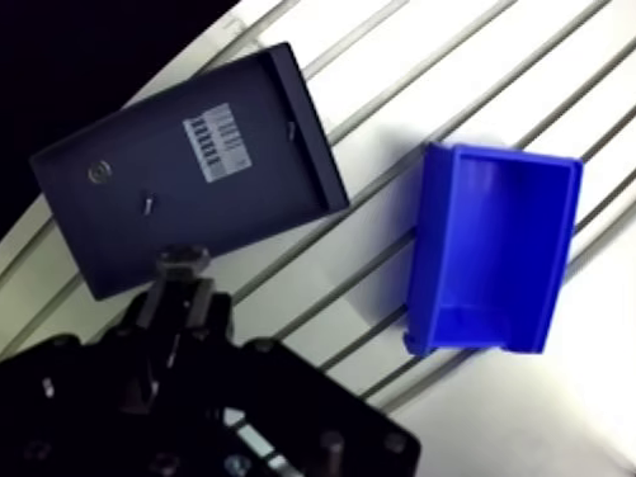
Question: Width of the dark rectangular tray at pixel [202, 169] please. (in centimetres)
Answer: Approx. 12.8 centimetres.

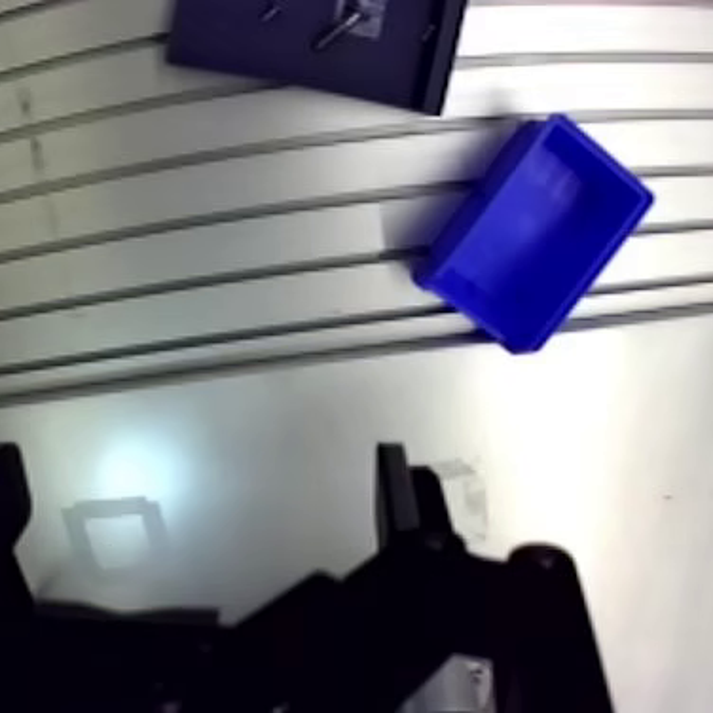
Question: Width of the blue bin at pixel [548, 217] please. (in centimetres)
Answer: Approx. 11.3 centimetres.

